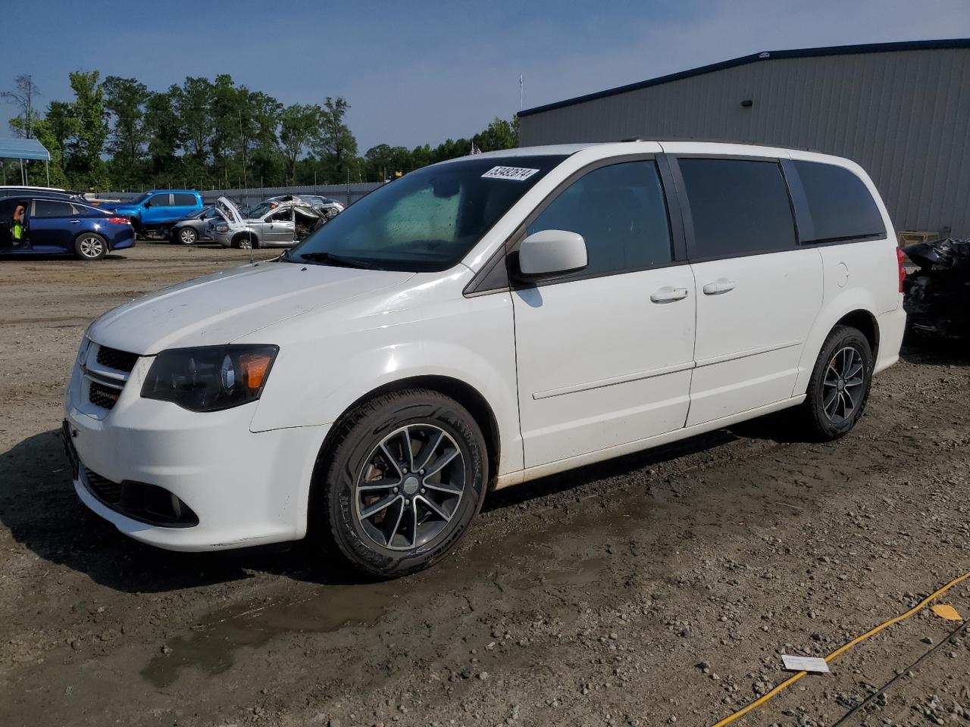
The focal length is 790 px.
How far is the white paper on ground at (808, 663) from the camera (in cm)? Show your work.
Endpoints: (782, 662), (828, 666)
Actual span ≈ 16.1 cm
Span in the image = sqrt((828 - 782)^2 + (666 - 662)^2) = 46 px
Depth = focal length * actual span / span in the image = 790 * 16.1 / 46 = 276.5 cm
